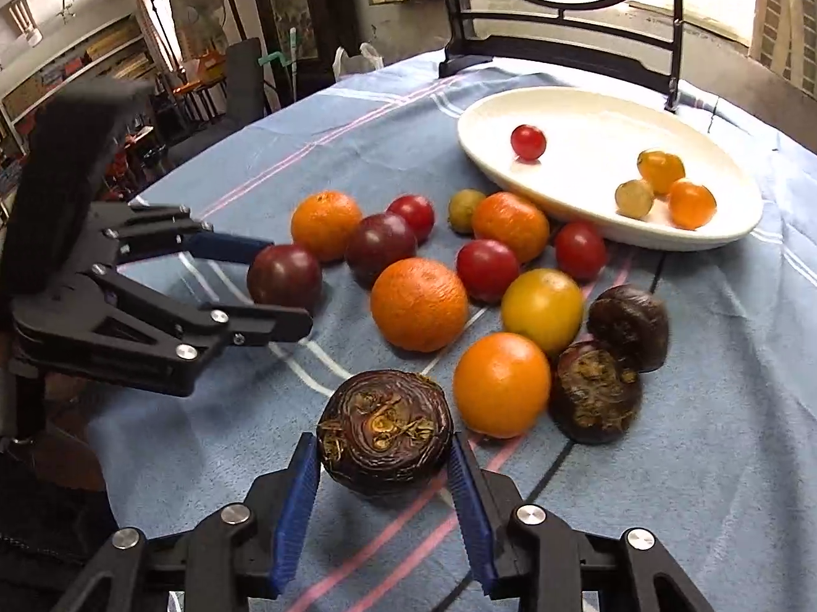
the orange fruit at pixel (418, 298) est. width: 43 mm
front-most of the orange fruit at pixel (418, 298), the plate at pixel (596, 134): the orange fruit
